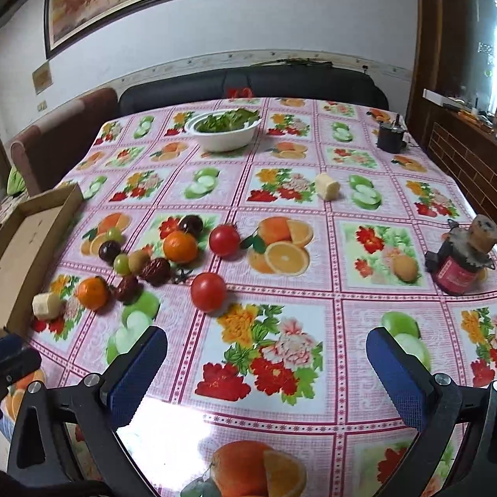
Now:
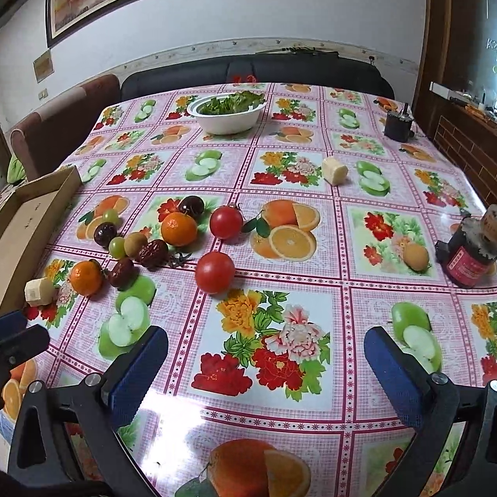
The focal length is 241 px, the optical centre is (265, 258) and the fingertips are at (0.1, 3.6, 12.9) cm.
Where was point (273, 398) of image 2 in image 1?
[270, 403]
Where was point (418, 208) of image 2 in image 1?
[408, 220]
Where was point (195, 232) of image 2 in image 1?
[195, 250]
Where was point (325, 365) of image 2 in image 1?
[318, 372]
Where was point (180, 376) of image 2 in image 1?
[184, 384]
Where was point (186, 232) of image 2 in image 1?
[186, 250]
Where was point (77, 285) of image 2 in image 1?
[84, 299]
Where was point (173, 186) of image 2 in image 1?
[173, 204]
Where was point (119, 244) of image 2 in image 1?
[123, 261]
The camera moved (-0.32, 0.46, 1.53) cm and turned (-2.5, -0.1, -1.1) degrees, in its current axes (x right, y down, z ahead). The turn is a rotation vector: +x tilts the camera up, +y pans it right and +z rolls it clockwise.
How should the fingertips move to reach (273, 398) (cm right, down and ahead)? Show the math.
In image 1: (270, 403)
Lens distortion: too large to triangulate
Estimated depth ≈ 14.2 cm
Right of the camera ≈ 0.5 cm
Down from the camera ≈ 9.3 cm
From the fingertips = (right, down, depth) - fingertips = (0.5, 9.3, 14.2) - (0.1, 3.6, 12.9) = (0.4, 5.7, 1.3) cm
Between the fingers? no
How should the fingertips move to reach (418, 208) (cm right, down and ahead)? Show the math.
In image 1: (408, 220)
Lens distortion: too large to triangulate
Estimated depth ≈ 27.0 cm
Right of the camera ≈ 20.4 cm
Down from the camera ≈ -6.7 cm
From the fingertips = (right, down, depth) - fingertips = (20.4, -6.7, 27.0) - (0.1, 3.6, 12.9) = (20.3, -10.3, 14.1) cm
Between the fingers? no
